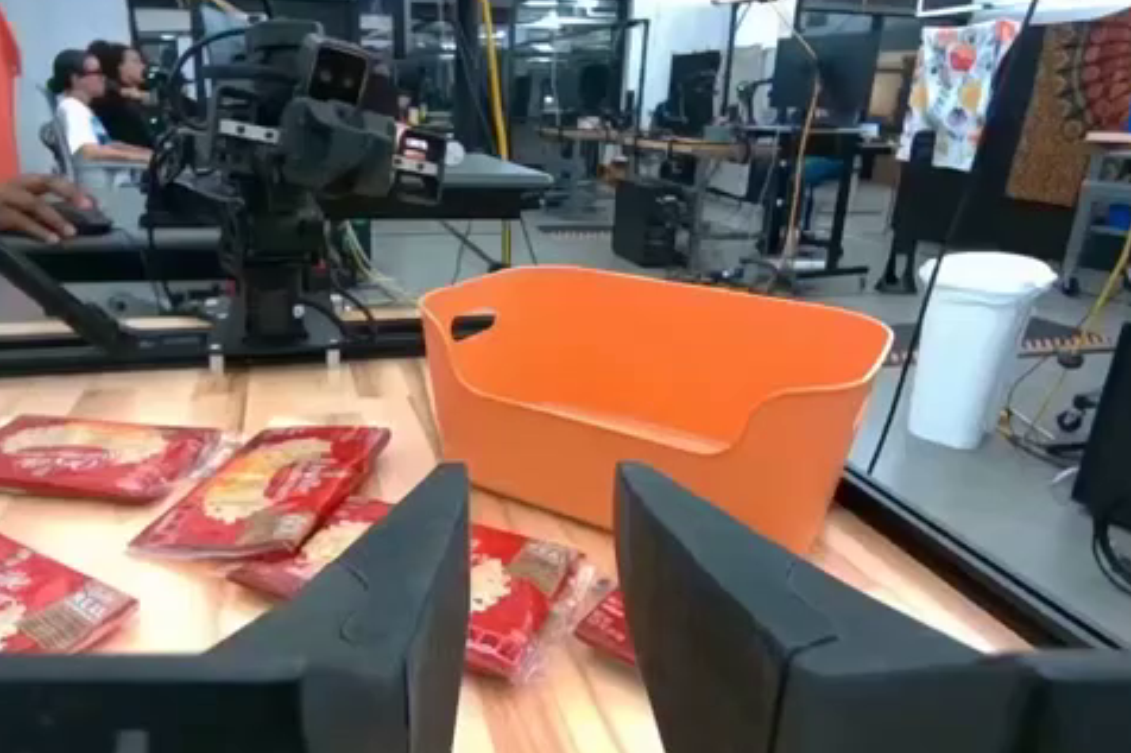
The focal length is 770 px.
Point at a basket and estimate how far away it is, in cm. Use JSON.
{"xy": [675, 390], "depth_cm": 57.6}
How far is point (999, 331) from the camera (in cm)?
252.5
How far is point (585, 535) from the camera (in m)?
0.46
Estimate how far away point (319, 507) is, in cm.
45.9
